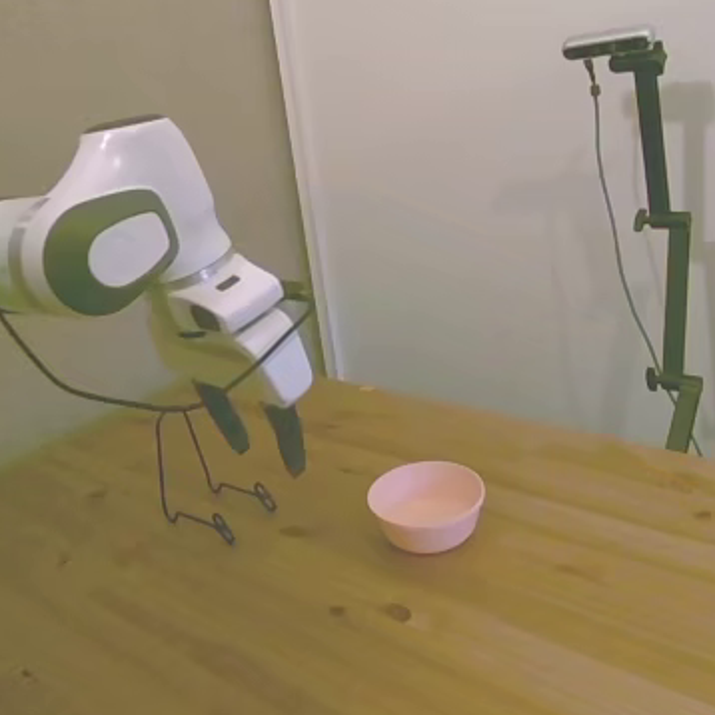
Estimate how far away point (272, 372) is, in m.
0.639
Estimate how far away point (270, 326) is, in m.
0.644
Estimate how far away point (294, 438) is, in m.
0.720
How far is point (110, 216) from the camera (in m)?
0.567
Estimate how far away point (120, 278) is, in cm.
57.5
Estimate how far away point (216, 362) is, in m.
0.705
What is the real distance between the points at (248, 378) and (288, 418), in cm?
6.0
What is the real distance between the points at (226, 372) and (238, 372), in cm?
2.2
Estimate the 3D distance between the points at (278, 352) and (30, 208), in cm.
22.0
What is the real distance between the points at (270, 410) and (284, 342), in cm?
8.2
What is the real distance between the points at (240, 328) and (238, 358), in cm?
4.4
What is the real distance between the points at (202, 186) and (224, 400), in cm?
23.4
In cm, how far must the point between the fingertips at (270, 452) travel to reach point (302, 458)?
4.8
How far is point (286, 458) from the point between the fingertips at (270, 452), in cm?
5.2
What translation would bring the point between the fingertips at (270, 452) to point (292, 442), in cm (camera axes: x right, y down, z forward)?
2.6, -2.1, -5.0
